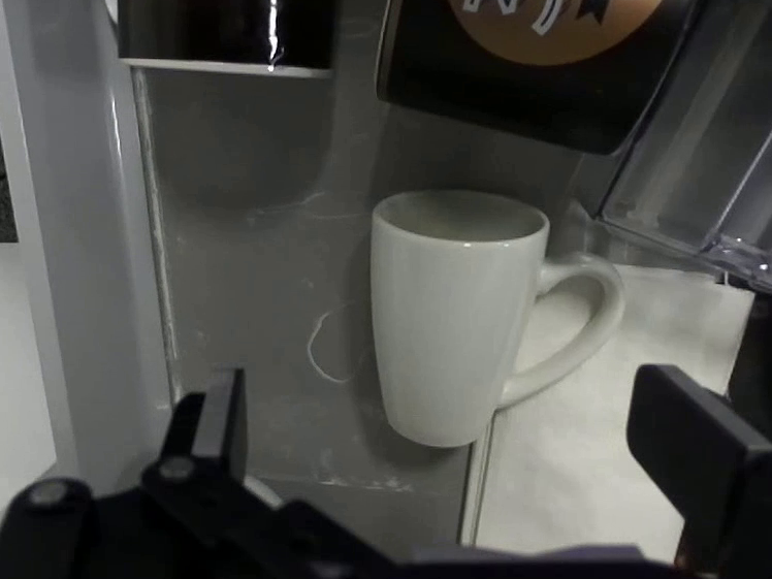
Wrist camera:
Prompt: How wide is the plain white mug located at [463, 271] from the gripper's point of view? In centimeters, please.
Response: 10.2 centimeters

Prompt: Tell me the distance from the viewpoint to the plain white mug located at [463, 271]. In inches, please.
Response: 10.5 inches

